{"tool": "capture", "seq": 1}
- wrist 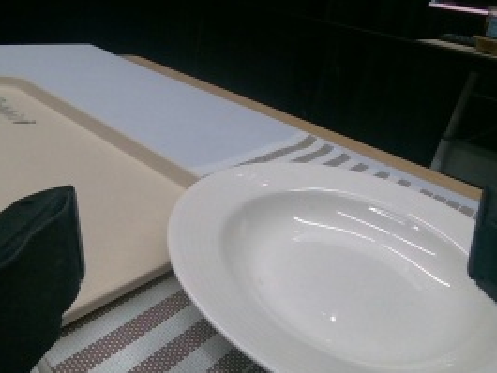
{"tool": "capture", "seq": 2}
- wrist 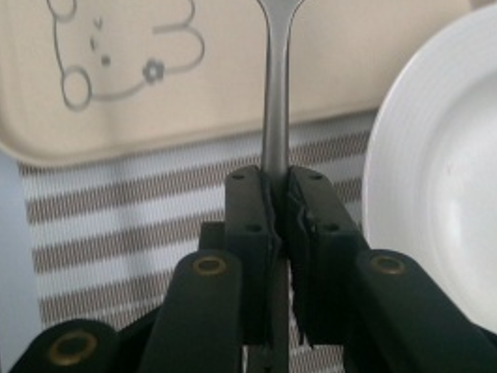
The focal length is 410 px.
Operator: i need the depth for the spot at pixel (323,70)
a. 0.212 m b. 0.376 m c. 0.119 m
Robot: a.
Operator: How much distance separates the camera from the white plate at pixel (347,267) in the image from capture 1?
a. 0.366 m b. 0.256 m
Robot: b.
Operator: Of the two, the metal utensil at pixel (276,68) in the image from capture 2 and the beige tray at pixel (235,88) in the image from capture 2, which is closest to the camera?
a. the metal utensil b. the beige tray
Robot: a.
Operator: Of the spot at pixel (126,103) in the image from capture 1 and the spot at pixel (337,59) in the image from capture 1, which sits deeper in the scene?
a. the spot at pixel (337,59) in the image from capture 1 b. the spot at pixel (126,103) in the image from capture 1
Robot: a.
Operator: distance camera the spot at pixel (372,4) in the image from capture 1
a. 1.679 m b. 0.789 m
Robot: a.
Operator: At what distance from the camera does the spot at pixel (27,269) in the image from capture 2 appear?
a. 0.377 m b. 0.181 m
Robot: b.
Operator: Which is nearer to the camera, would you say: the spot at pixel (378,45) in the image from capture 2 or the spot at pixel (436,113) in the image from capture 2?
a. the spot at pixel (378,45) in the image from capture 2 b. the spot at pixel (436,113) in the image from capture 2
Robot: b.
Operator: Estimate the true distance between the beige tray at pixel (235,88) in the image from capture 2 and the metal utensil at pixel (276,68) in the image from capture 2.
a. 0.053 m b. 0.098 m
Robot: b.
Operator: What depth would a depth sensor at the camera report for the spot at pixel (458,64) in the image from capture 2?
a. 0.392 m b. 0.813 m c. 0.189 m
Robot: c.
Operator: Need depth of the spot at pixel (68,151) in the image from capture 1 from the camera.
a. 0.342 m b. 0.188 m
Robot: a.
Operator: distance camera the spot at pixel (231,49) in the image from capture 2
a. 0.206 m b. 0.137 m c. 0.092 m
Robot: a.
